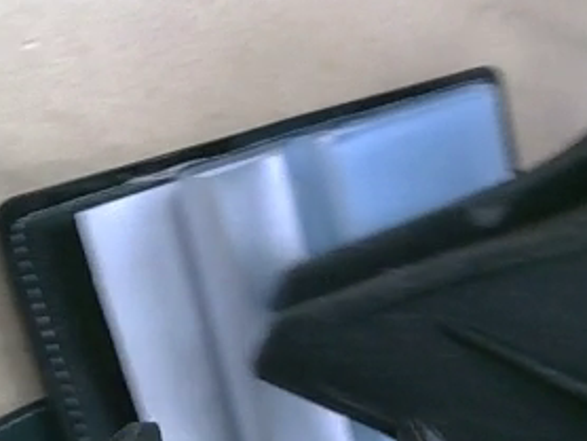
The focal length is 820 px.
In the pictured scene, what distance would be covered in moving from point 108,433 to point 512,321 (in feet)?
0.281

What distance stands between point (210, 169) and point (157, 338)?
0.039 m

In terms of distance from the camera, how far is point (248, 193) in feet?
0.628

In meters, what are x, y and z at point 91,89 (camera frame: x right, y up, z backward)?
(-0.043, 0.027, -0.180)

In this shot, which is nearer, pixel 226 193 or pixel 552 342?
pixel 552 342

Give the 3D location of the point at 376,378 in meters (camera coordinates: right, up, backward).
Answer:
(0.016, -0.030, -0.151)

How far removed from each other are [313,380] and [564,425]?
4.7 centimetres

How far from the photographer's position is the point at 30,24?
172 millimetres

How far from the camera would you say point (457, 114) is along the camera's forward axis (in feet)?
0.766

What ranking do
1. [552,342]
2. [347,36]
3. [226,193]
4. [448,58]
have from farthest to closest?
[448,58], [347,36], [226,193], [552,342]

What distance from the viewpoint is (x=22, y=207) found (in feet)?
0.542

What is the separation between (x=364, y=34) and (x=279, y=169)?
0.053 m

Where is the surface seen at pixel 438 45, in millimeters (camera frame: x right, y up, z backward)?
(42, 51, -244)

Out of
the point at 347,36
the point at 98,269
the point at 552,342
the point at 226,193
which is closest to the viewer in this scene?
the point at 552,342

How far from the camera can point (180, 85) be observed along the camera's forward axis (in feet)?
0.632

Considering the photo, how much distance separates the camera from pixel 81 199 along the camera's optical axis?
169mm

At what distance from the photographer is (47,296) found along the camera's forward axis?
0.538 feet

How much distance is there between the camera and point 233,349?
0.607 feet

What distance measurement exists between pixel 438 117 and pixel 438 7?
1.44 inches

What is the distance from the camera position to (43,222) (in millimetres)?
164

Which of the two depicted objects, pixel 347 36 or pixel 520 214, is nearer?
pixel 520 214

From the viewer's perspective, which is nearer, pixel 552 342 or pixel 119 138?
pixel 552 342

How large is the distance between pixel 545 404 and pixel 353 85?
0.356 feet
